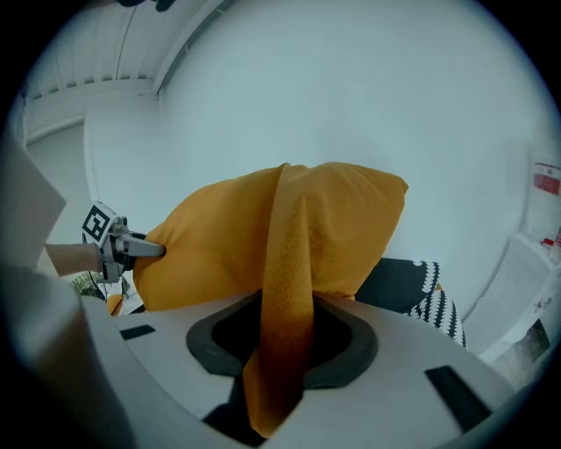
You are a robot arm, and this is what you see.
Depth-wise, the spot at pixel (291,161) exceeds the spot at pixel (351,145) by 15.7cm.
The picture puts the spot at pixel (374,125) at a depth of 37.4cm.
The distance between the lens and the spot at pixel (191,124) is 90.1cm.
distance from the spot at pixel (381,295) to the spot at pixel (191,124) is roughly 184.5cm
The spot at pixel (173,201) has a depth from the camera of 128.7cm.
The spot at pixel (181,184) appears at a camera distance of 133.7cm.
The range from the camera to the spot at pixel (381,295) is 49.4cm.
